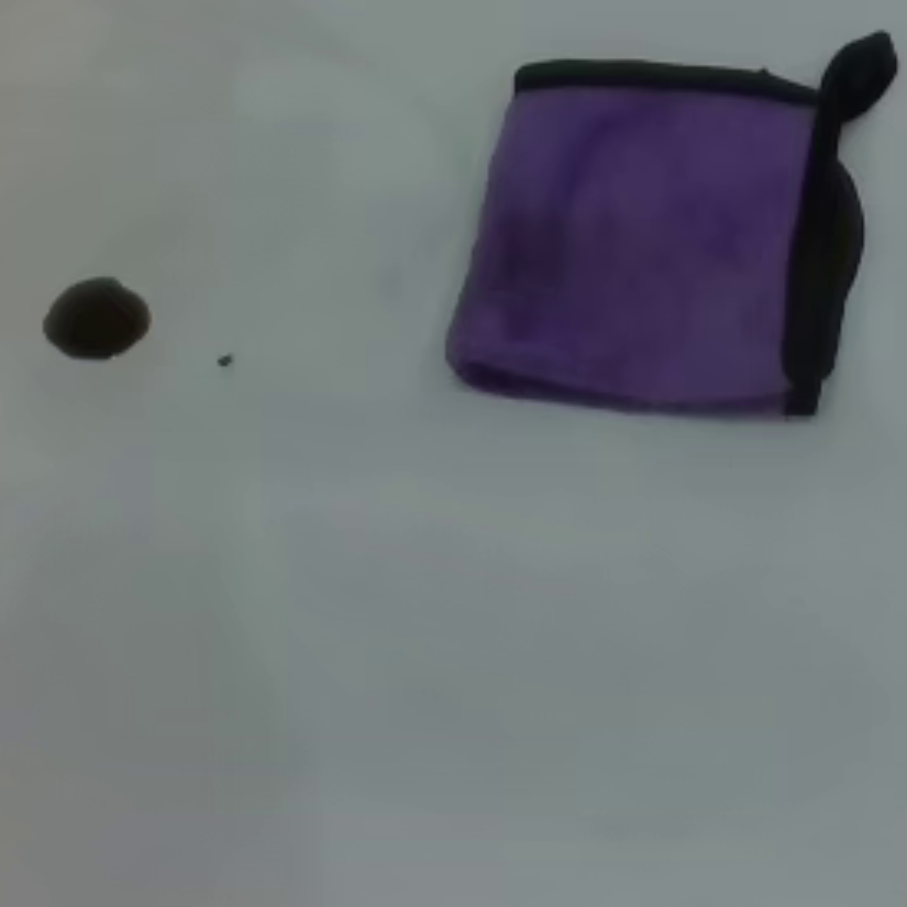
**Question:** After a left-right flip of the picture, where would the stain sit relative to the rag: left or right?
**Answer:** right

**Question:** Answer false or true: the rag is to the left of the stain.
**Answer:** false

